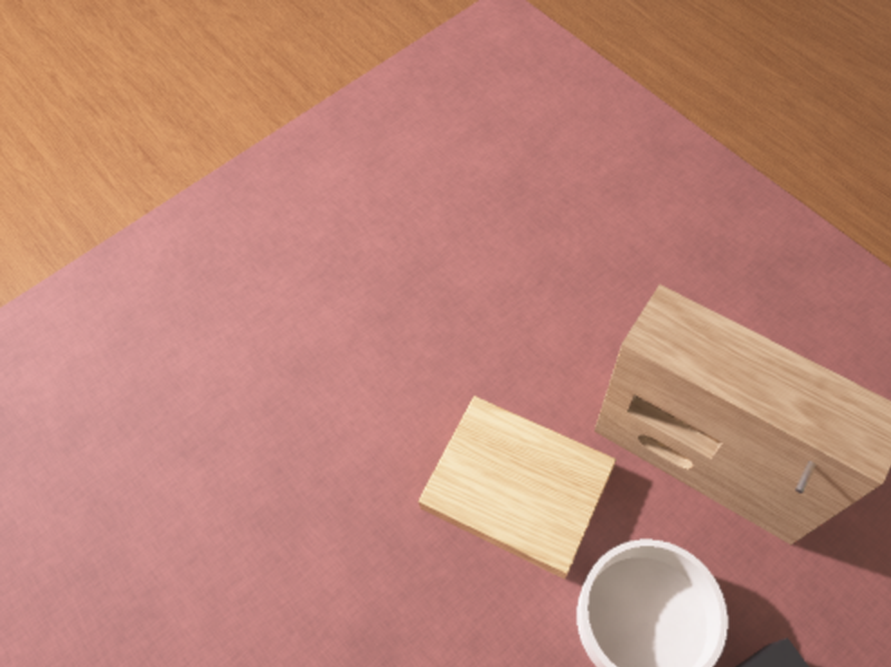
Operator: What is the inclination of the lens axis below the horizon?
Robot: approx. 62°
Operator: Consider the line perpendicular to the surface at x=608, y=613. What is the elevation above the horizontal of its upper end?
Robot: approx. 90°
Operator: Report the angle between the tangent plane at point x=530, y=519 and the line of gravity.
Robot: approx. 90°
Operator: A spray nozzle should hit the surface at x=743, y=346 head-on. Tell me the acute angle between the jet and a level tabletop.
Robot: approx. 90°
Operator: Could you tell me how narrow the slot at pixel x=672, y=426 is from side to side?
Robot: approx. 37 millimetres
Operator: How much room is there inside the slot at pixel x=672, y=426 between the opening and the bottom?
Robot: approx. 15 millimetres
